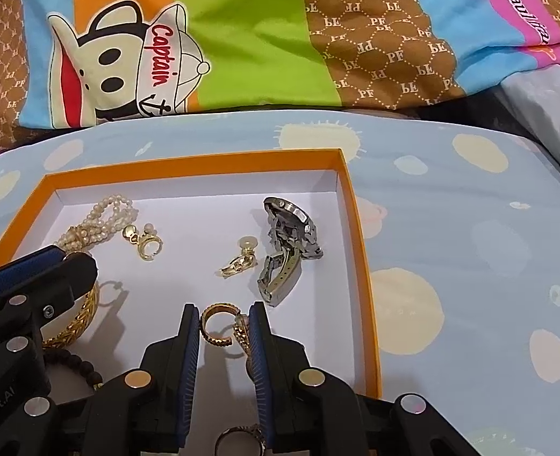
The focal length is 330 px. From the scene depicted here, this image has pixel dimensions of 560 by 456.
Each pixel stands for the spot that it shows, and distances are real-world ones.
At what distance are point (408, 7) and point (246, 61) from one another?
0.681ft

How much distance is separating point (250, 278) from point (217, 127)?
158 millimetres

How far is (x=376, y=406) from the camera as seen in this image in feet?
0.248

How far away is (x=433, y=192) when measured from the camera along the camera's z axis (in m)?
0.201

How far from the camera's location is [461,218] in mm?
184

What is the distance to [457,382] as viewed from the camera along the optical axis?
11.9cm

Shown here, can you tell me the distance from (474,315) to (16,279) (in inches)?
8.37

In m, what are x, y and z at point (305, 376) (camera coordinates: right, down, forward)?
(0.008, 0.038, 0.080)

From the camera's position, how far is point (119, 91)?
1.059 ft

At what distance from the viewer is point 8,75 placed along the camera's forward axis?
339 mm

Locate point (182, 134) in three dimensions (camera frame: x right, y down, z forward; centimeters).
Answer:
(-8.1, -8.1, 26.9)

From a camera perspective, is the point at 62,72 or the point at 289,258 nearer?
the point at 289,258

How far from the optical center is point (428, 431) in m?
0.061

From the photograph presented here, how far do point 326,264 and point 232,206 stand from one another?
6.9 cm

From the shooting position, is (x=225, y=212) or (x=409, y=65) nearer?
(x=225, y=212)

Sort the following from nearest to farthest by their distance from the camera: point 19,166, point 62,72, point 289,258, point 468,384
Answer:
point 468,384, point 289,258, point 19,166, point 62,72

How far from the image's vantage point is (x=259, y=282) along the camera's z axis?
15.6 centimetres

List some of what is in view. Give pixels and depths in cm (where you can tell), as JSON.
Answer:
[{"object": "box", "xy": [358, 248], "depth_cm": 14.1}, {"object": "thin ring", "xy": [239, 450]}, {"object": "gold hoop", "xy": [218, 327]}]
